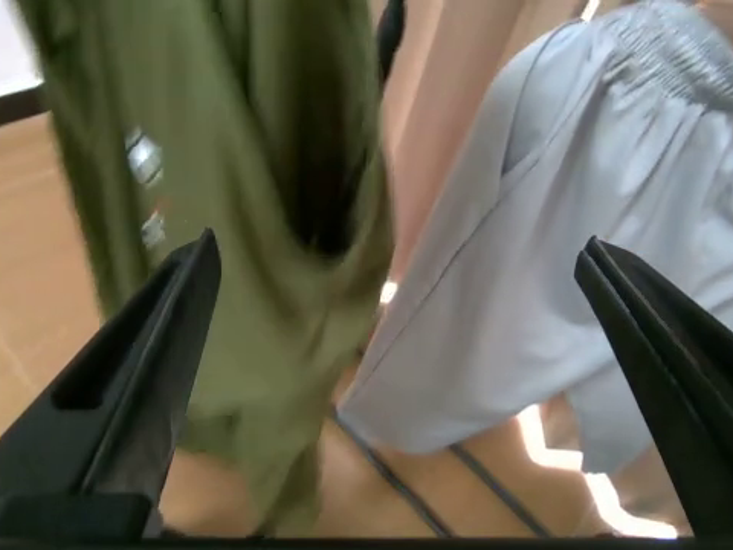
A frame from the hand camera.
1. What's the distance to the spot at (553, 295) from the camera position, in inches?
21.5 inches.
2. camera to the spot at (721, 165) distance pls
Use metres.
0.384 metres.
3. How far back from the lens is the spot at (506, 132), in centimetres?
37.6 centimetres.
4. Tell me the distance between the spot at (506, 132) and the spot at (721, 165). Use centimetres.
17.3 centimetres.
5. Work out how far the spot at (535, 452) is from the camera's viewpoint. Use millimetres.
1060 millimetres.
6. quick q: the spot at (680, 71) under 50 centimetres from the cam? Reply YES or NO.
YES.
